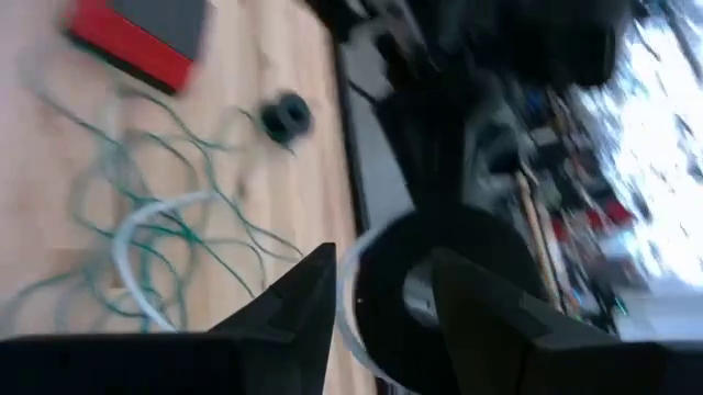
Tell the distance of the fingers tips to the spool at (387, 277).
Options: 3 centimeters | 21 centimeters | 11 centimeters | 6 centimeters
3 centimeters
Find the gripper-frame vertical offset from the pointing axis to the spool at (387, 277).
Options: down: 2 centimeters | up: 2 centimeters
down: 2 centimeters
